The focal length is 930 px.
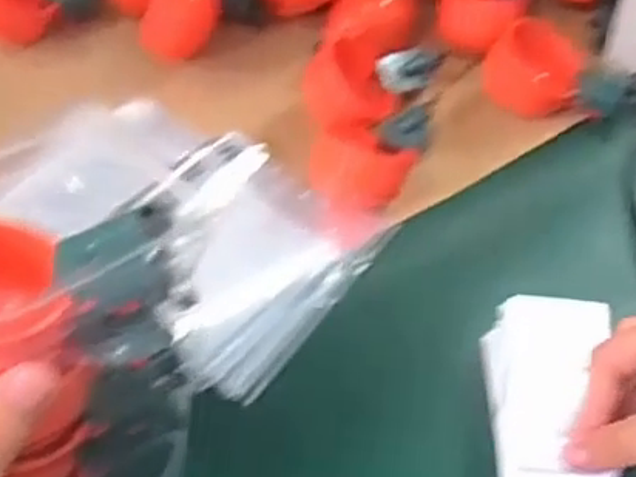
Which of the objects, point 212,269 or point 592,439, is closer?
point 592,439

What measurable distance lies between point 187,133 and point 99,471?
31.7cm

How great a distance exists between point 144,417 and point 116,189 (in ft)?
0.879

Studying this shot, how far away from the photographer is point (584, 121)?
0.645m

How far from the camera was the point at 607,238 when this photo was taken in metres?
0.602

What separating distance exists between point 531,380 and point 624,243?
0.483 ft

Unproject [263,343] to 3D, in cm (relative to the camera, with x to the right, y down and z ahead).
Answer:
(-3.1, 6.0, 52.6)

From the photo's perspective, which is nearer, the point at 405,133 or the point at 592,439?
the point at 592,439

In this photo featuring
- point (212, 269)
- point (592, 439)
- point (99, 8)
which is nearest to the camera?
point (592, 439)

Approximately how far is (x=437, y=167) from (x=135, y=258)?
13.48 inches

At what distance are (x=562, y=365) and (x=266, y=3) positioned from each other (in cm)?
36.5

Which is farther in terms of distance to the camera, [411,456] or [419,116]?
[419,116]

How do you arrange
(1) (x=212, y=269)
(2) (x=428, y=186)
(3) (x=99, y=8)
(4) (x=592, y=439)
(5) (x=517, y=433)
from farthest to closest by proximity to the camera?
(3) (x=99, y=8), (2) (x=428, y=186), (1) (x=212, y=269), (5) (x=517, y=433), (4) (x=592, y=439)

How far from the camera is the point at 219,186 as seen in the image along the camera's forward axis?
603 mm

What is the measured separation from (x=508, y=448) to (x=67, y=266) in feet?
0.893

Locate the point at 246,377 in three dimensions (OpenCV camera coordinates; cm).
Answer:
(-4.0, 7.8, 51.8)

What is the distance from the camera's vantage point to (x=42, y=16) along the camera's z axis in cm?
70.8

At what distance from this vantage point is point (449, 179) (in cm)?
62.2

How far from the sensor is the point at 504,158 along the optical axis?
637 mm

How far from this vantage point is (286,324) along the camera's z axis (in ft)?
1.749

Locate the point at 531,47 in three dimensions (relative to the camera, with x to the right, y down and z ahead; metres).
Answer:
(0.147, -0.131, 0.645)

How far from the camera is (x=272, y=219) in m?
0.581

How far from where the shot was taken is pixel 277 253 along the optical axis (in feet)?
1.890
